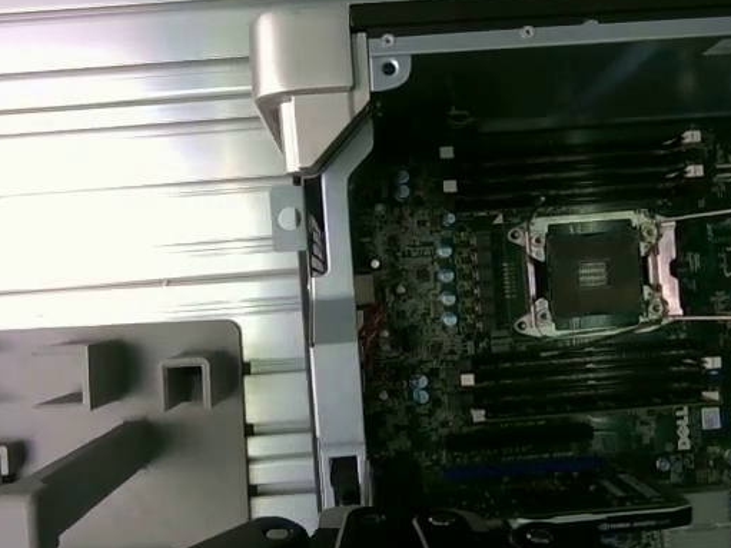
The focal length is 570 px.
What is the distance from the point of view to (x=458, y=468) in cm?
34.2

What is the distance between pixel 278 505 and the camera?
36.0 centimetres

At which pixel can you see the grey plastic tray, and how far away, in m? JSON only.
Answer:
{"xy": [213, 507], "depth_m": 0.356}

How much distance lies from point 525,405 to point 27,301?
0.32 metres

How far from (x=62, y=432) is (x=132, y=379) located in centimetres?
5.6

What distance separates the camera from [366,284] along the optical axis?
0.32 metres

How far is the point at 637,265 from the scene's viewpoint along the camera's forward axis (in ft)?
1.14

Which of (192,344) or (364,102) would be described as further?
(192,344)

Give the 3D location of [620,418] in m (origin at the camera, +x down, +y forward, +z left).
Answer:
(0.089, 0.348, -0.158)

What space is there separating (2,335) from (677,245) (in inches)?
16.87

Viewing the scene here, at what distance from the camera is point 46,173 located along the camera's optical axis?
1.202ft

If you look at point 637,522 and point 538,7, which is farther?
point 637,522

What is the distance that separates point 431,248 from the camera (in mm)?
349

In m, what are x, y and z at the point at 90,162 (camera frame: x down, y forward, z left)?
(-0.072, 0.367, 0.179)

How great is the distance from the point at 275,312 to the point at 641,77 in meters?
0.24

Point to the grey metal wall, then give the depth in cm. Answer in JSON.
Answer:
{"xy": [335, 321], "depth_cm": 20.4}

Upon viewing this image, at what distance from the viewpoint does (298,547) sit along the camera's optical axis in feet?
0.34

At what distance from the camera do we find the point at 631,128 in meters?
0.35

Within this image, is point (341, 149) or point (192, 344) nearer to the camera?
point (341, 149)
